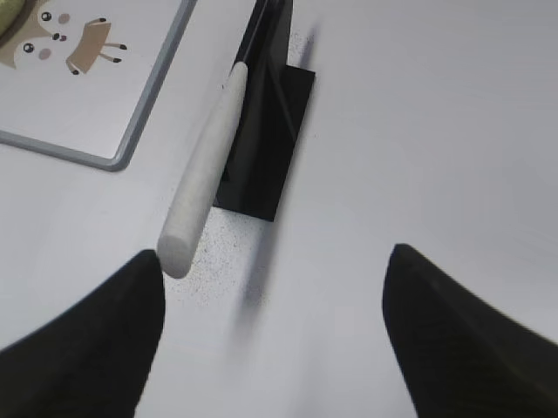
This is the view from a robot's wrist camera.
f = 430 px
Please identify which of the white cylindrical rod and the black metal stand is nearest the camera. the white cylindrical rod
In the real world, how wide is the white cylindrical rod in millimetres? about 20mm
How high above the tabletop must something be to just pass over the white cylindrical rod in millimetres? about 149mm
